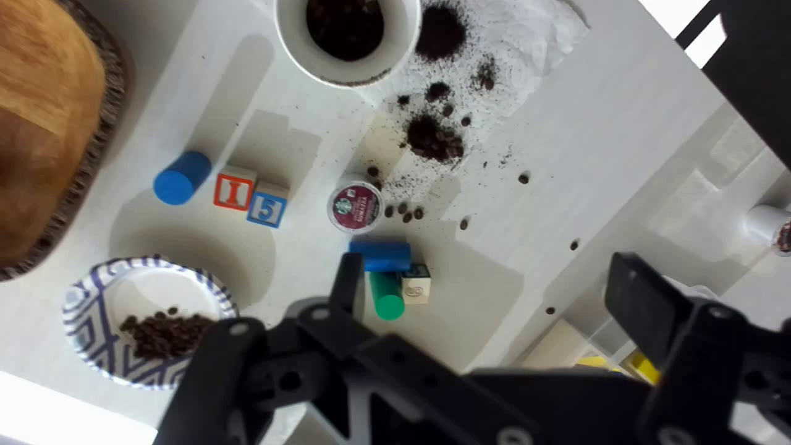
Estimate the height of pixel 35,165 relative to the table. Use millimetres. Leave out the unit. 17
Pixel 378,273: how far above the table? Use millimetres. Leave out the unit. 24
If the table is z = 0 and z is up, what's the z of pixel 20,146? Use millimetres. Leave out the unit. 17
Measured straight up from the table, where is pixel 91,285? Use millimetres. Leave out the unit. 34
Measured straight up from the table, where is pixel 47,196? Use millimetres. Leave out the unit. 32
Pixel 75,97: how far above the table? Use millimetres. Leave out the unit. 19
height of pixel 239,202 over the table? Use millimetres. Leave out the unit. 31
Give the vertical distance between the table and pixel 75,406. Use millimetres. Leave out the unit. 0
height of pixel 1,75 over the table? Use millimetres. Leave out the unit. 17
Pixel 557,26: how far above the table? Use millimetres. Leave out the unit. 0
